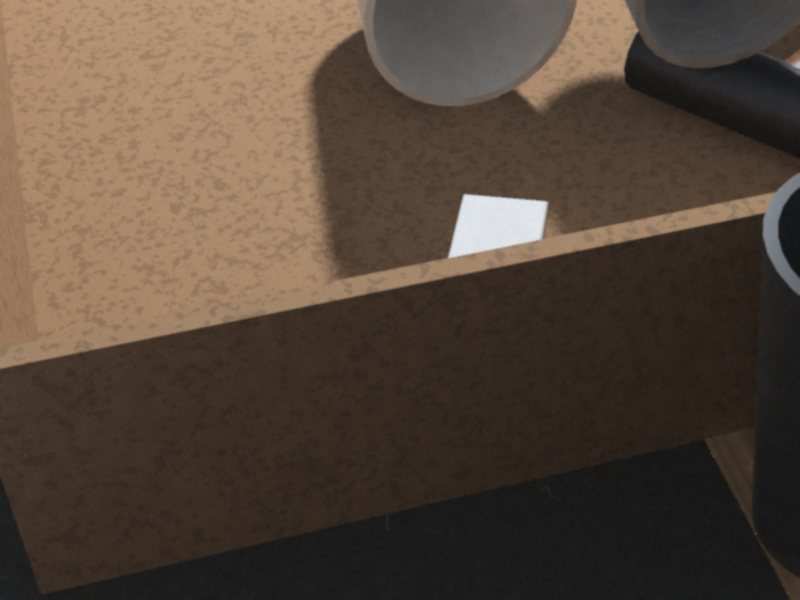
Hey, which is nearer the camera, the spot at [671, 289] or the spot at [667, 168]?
spot at [671, 289]
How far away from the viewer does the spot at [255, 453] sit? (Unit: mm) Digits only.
320
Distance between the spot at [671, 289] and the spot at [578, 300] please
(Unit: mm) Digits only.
24
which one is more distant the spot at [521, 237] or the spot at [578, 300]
spot at [521, 237]
